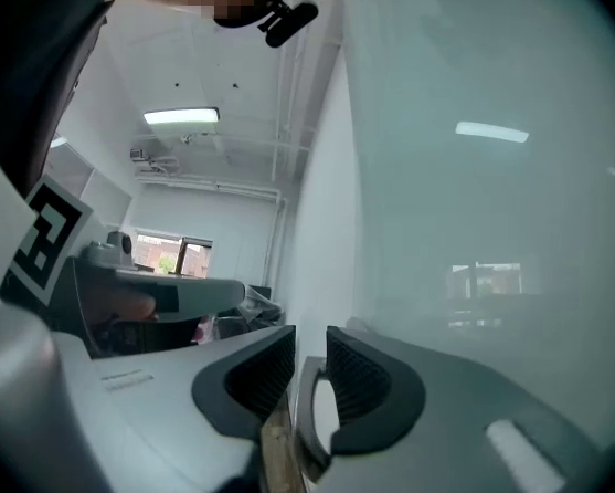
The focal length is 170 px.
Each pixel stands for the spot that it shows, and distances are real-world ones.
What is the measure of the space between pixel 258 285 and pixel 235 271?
1.790 feet

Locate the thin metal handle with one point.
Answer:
(316, 409)

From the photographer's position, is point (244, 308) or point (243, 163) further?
point (243, 163)

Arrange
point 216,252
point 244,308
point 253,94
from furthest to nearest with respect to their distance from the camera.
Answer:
1. point 216,252
2. point 253,94
3. point 244,308

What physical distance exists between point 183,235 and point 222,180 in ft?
4.744

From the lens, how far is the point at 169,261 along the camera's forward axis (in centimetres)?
310.9

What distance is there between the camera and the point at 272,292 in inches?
124.41

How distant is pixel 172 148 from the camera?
310.0 cm

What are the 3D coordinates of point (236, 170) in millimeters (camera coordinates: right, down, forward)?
(-1607, -1718, 3457)

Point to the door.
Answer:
[490, 210]

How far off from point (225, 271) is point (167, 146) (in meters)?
3.431

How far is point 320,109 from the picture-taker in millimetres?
2106

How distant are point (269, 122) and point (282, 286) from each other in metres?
3.051

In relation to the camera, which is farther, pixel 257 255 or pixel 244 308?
pixel 257 255

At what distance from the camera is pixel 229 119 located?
96.42 inches

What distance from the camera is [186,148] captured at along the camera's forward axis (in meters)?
3.146

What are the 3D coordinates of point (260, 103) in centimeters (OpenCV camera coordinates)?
(-76.4, -228.3, 214.1)

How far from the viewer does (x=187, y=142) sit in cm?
197.4

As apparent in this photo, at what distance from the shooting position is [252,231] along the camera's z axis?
338.4 centimetres
